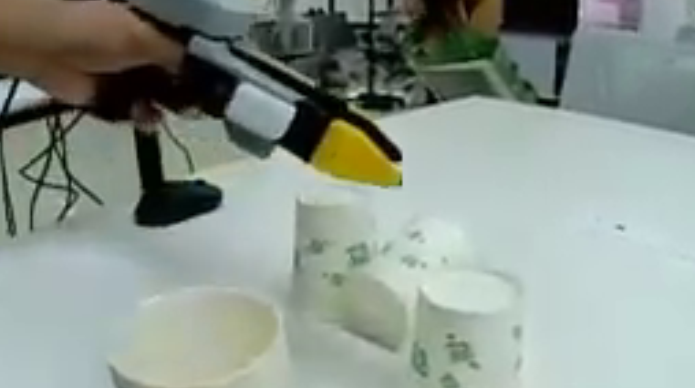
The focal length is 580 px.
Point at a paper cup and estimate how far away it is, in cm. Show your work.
Position in the image: (428, 247)
Edge pixels: (357, 335), (443, 222)
Size in the image = √((443 - 357)² + (335 - 222)²) = 142 px
True size ≈ 9.8 cm
Distance = focal length × true size / size in the image = 580 × 9.8 / 142 = 40.0 cm
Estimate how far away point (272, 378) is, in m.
0.213
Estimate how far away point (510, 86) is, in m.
2.026
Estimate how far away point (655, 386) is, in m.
0.328
